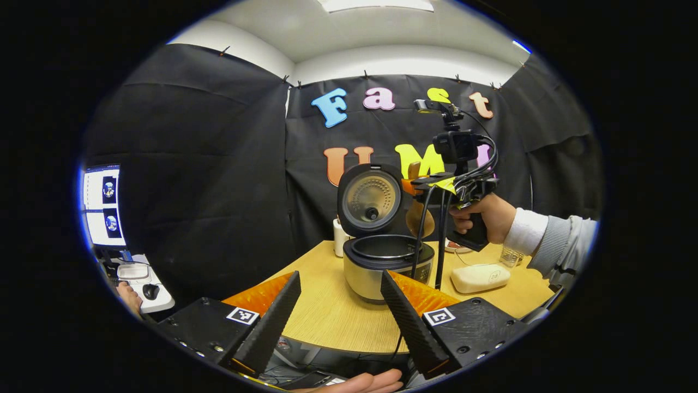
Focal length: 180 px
<question>What's the 3D distance point x=439, y=177 to point x=231, y=220 (inches)? Number only.</question>
<answer>35.7</answer>
<question>Could you figure out which of point x=366, y=121 and point x=431, y=296 is farther away?</question>
<answer>point x=366, y=121</answer>
<question>Say the depth of point x=231, y=220. In inches, please. Number only.</question>
<answer>29.3</answer>
<question>Length of the straight line joining point x=242, y=117 and point x=293, y=255 (inches)? Number only.</question>
<answer>41.9</answer>
